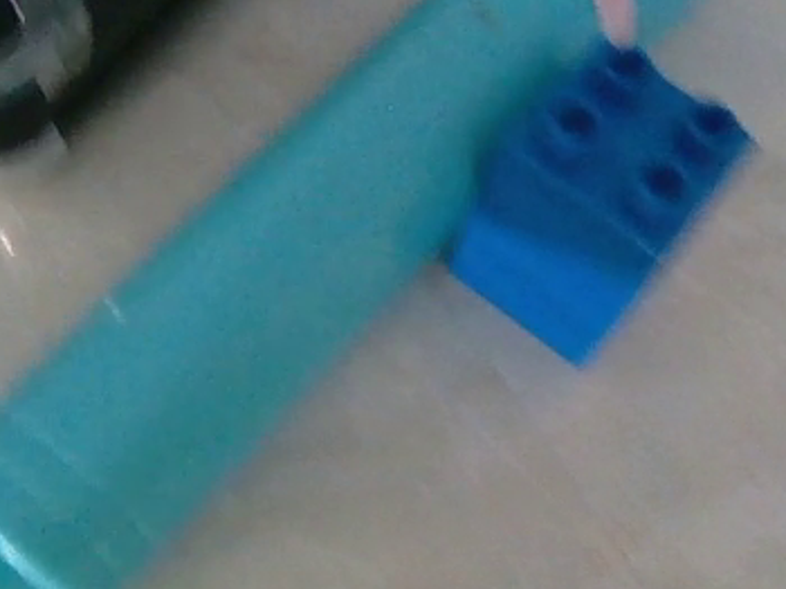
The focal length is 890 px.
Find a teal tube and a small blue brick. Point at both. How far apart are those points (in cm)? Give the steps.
Teal tube: pixel (266, 347), depth ≈ 12.8 cm
Small blue brick: pixel (602, 223), depth ≈ 13.4 cm
Difference in the image plane ≈ 5.4 cm
Depth difference = 13.4 − 12.8 = 0.6 cm
Total distance = √(difference in the image plane² + depth difference²) = √(5.4² + 0.6²) = 5.4 cm
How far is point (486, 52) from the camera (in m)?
0.146
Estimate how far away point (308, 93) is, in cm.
18.2
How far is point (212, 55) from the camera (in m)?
0.183
